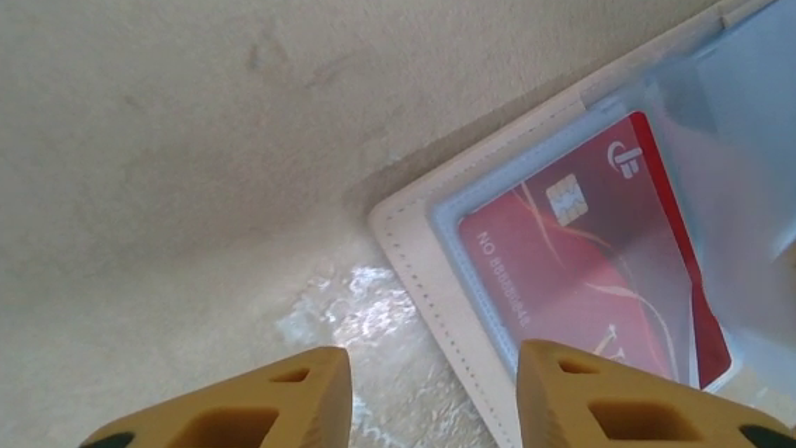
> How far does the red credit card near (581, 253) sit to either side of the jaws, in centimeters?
right: 3.7 centimeters
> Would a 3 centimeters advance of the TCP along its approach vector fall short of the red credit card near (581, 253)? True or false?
true
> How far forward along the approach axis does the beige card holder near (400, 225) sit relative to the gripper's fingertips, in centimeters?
4.1 centimeters
